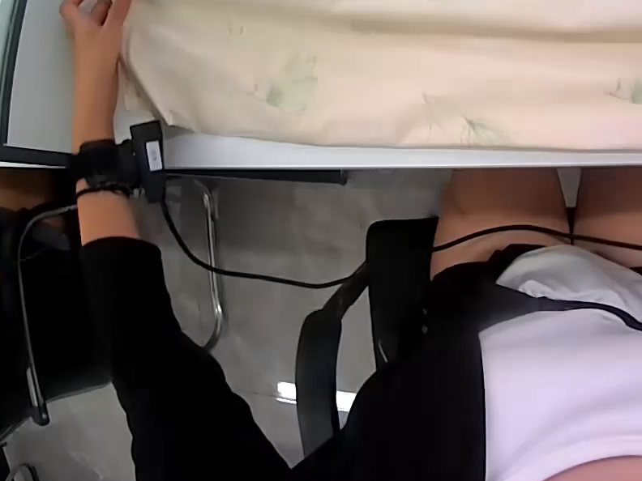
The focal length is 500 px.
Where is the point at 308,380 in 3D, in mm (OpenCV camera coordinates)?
(-19, 147, 517)

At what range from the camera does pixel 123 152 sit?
1.341ft

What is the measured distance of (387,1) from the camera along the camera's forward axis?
0.335m

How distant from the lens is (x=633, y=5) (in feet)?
0.875

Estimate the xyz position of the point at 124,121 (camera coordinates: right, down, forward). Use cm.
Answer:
(-19.2, -10.0, 44.0)

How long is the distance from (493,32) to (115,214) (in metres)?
0.326

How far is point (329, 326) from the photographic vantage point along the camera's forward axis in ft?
1.802

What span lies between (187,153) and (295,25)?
0.158 m

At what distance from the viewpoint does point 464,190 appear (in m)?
0.537

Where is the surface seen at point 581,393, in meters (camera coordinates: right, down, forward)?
(0.115, 0.077, 0.204)

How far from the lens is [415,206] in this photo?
108.9 cm

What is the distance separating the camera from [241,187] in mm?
1225

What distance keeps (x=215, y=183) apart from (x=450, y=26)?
0.991 m

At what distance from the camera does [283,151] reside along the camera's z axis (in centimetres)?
43.2

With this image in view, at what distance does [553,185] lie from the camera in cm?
53.3
